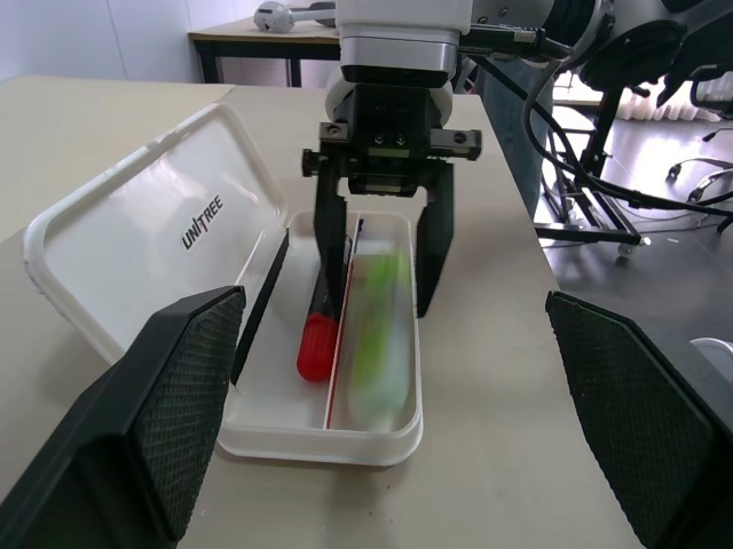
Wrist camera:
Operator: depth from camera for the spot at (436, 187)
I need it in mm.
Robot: The depth is 215 mm.
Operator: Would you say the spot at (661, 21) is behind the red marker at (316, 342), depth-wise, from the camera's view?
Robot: Yes.
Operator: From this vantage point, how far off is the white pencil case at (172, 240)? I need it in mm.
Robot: Close to 203 mm.
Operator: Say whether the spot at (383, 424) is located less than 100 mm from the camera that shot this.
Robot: No.
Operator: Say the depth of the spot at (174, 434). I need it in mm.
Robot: It's roughly 66 mm from the lens.
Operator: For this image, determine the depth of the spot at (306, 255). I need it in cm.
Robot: The depth is 30.3 cm.
